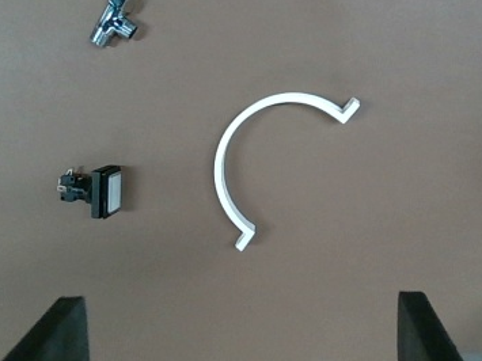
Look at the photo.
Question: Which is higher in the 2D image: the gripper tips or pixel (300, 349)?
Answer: The gripper tips.

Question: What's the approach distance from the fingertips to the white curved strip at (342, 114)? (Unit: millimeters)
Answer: 370 millimeters.

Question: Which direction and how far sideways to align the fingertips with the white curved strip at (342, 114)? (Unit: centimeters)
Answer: Right: 7.4 centimeters.

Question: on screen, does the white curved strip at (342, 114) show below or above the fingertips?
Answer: Above.

